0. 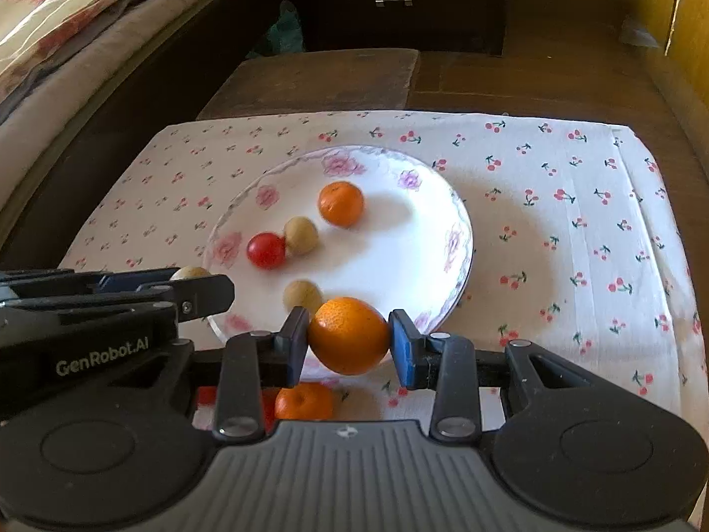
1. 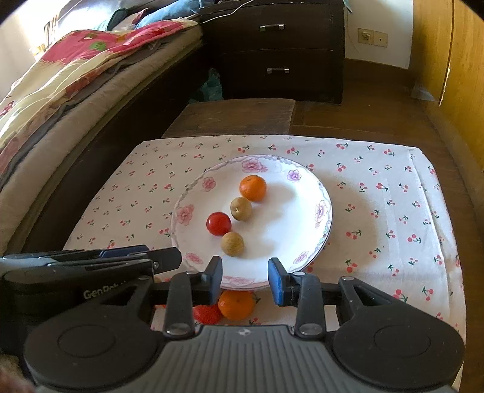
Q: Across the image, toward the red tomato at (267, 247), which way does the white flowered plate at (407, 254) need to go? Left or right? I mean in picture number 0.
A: left
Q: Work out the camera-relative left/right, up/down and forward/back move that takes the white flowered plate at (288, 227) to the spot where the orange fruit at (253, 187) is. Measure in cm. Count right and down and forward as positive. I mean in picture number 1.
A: [-3.9, -4.7, 1.6]
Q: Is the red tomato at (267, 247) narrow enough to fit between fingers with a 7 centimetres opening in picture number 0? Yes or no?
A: Yes
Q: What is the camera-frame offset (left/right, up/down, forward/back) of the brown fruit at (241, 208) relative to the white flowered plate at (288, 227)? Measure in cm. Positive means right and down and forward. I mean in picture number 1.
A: [-5.3, -2.2, 0.7]
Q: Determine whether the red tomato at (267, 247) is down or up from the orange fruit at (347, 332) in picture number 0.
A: up
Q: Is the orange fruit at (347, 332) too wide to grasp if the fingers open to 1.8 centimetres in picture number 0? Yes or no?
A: Yes
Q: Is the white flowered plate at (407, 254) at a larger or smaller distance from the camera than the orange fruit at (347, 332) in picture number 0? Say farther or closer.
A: farther
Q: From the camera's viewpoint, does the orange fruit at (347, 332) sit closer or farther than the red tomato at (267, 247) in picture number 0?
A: closer
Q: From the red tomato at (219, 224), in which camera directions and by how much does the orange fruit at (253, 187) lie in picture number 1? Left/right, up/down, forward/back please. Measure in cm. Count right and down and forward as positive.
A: [3.8, -4.3, 1.6]
